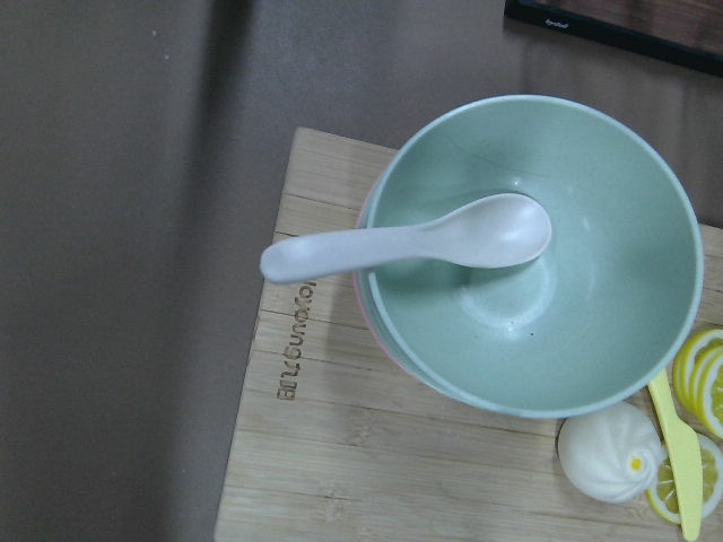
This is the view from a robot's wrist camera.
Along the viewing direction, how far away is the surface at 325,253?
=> 19.5 cm
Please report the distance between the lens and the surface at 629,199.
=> 23.5 cm
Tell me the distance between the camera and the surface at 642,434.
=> 30.0 cm
